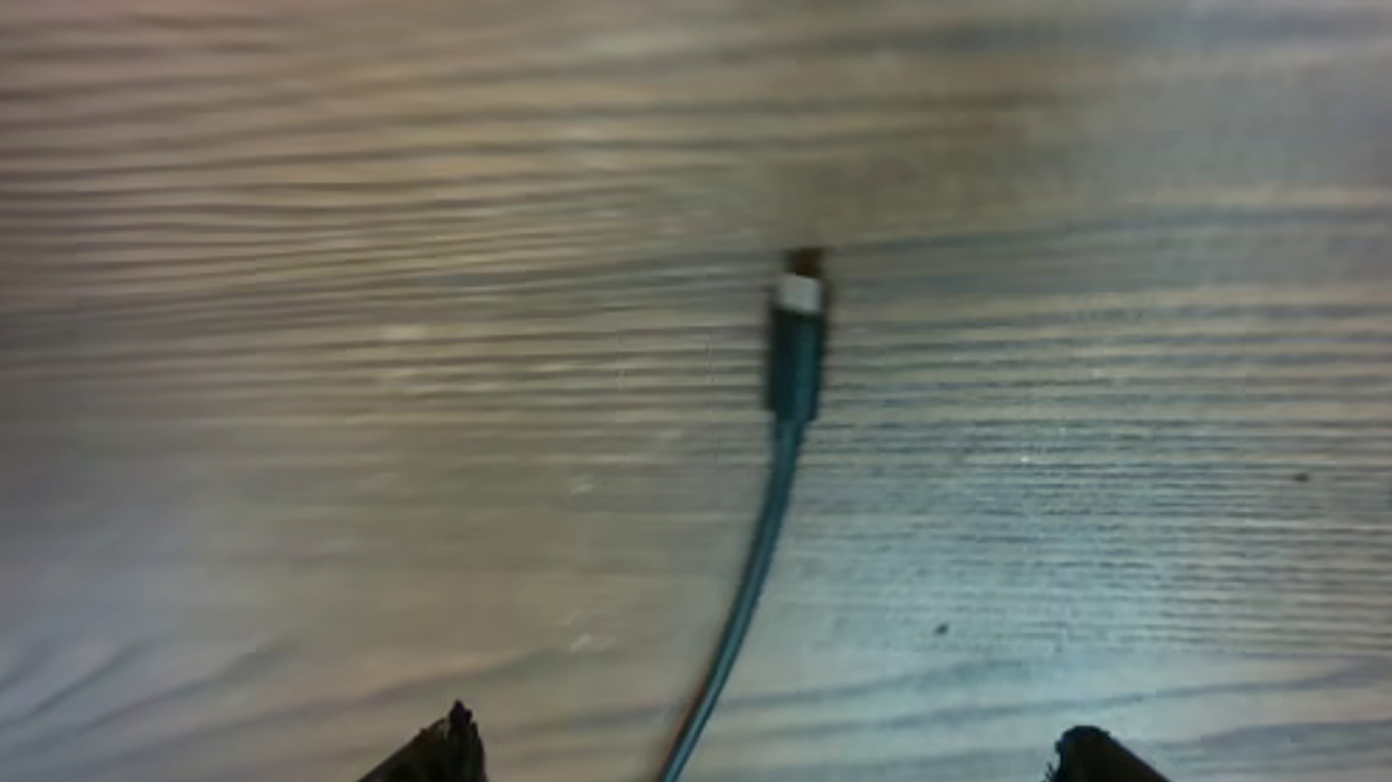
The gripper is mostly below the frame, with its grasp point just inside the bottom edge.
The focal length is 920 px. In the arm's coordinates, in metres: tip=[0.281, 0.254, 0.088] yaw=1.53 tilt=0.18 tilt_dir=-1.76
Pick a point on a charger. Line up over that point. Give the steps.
Charger: at (794, 364)
Going straight down, the gripper lands at: (875, 426)
Offset right in the picture ≈ -0.015 m
Offset up in the picture ≈ 0.013 m
Picture right, in the arm's axes = (cos(yaw), sin(yaw)) = (cos(1.53), sin(1.53)) = (0.041, 0.999)
Picture up, in the arm's axes = (-sin(yaw), cos(yaw)) = (-0.999, 0.041)
Move = offset right * picture right + offset up * picture up = -0.015 * (0.041, 0.999) + 0.013 * (-0.999, 0.041) = (-0.014, -0.014) m
Goal = tip + move = (0.281, 0.254) + (-0.014, -0.014) = (0.267, 0.240) m
Length of the move = sqrt((-0.014)^2 + (-0.014)^2) = 0.01980 m
Lined up before the move (within 0.02 m)? 0.01980 < 0.02, so yes
